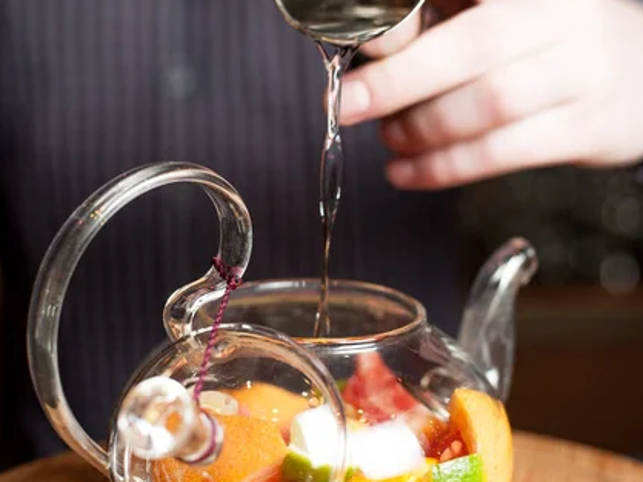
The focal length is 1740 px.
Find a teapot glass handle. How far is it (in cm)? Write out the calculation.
Pixel: (71, 257)
Edge pixels: (37, 393), (206, 168)
Size in the image = √((206 − 37)² + (393 − 168)²) = 281 px
True size ≈ 9.7 cm
Distance from the camera = focal length × true size ÷ size in the image = 1740 × 9.7 ÷ 281 = 60.1 cm
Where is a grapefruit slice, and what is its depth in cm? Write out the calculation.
Pixel: (382, 394)
Edge pixels: (354, 373), (423, 427)
Size in the image = √((423 − 354)² + (427 − 373)²) = 88 px
True size ≈ 3.2 cm
Distance from the camera = focal length × true size ÷ size in the image = 1740 × 3.2 ÷ 88 = 63.3 cm
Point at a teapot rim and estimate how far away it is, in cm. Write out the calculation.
Pixel: (336, 288)
Edge pixels: (209, 296), (426, 321)
Size in the image = √((426 − 209)² + (321 − 296)²) = 218 px
True size ≈ 8.6 cm
Distance from the camera = focal length × true size ÷ size in the image = 1740 × 8.6 ÷ 218 = 68.6 cm
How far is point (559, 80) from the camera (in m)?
0.772
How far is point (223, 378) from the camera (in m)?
0.627
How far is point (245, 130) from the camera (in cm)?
98.1
